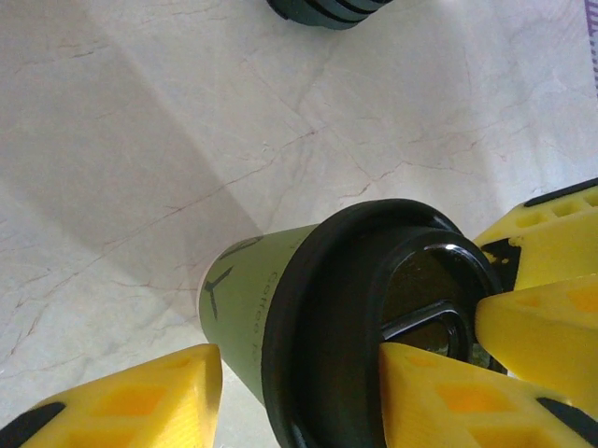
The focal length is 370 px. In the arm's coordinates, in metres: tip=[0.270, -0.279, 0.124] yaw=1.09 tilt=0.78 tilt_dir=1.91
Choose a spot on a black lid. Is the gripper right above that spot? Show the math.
Black lid: at (322, 308)
Spot straight below the gripper: (296, 363)
Offset right in the image ≈ 0.002 m
Offset up in the image ≈ 0.015 m
Image right, in the arm's axes = (cos(yaw), sin(yaw)) = (cos(1.09), sin(1.09)) = (0.462, 0.887)
Image up, in the arm's axes = (-sin(yaw), cos(yaw)) = (-0.887, 0.462)
Move = offset right × image right + offset up × image up = 0.002 × (0.462, 0.887) + 0.015 × (-0.887, 0.462) = (-0.012, 0.009) m
Goal = tip + move = (0.270, -0.279) + (-0.012, 0.009) = (0.258, -0.270) m
Length of the move = √((-0.012)² + 0.009²) = 0.015 m
Lined up (within 0.02 m)? 0.015 < 0.02, so yes
